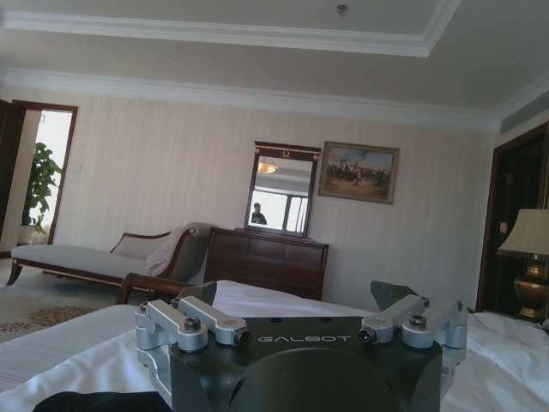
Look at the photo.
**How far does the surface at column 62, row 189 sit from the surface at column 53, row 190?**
approx. 0.49 meters

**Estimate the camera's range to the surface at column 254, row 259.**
approx. 3.23 meters

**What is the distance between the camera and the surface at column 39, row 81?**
approx. 4.23 meters

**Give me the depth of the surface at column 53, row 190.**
approx. 4.43 meters

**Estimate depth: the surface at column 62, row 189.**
approx. 4.07 meters

